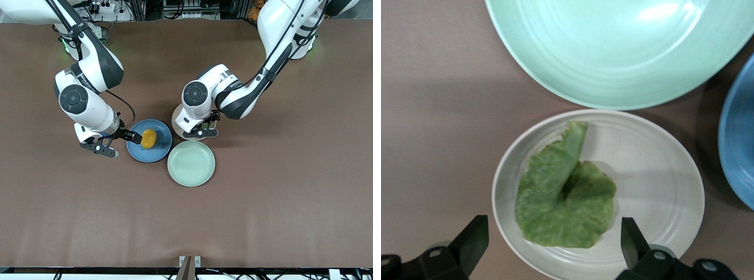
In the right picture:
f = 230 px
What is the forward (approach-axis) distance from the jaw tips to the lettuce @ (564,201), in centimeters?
Along the tool axis, the lettuce @ (564,201) sits beyond the tool tip by 6 cm.

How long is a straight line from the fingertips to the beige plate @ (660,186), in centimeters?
The Euclidean distance from the gripper fingertips to the beige plate @ (660,186) is 11 cm.

